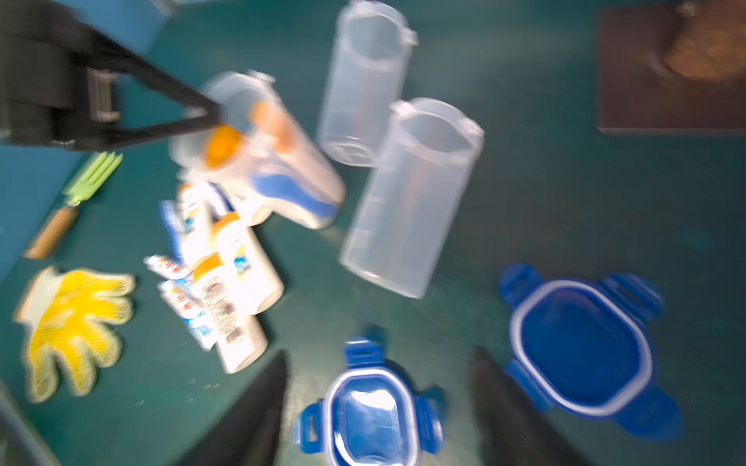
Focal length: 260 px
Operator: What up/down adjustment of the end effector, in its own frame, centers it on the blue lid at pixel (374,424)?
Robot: Down by 15.4 cm
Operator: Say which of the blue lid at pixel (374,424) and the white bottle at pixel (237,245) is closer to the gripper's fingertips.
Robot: The blue lid
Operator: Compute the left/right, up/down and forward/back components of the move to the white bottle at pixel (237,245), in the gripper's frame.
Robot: Left by 15.7 cm / down by 7.0 cm / forward by 18.9 cm
